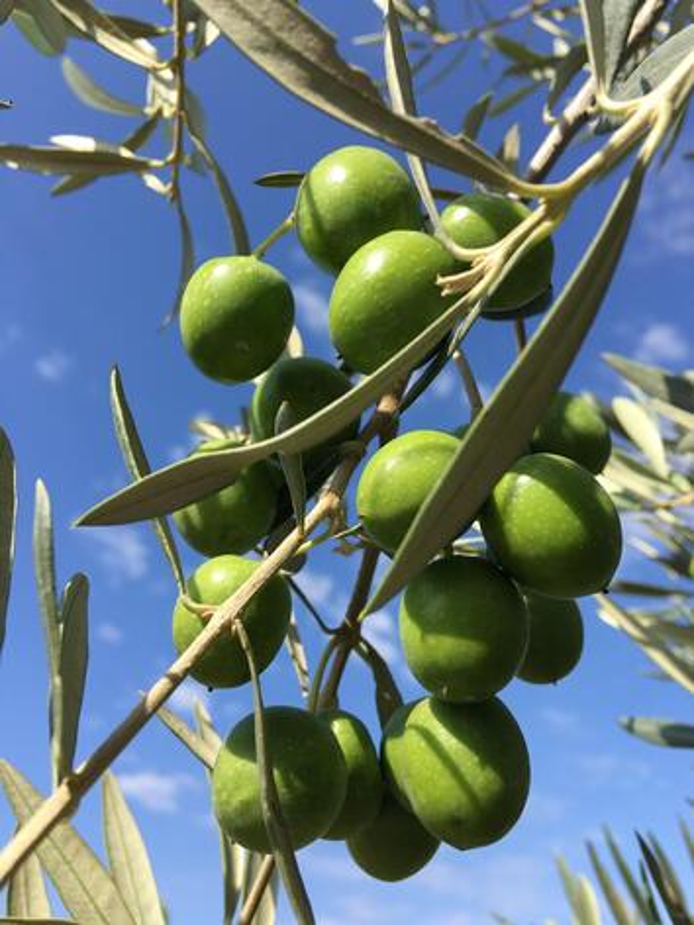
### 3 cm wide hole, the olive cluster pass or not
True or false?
False.

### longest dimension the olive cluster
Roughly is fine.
My estimate is 12 cm.

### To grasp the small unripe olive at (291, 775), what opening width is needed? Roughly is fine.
I'd estimate 2 cm.

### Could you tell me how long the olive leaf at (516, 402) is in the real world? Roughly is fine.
I'd say 6 cm.

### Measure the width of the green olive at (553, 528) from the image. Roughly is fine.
It's about 2 cm across.

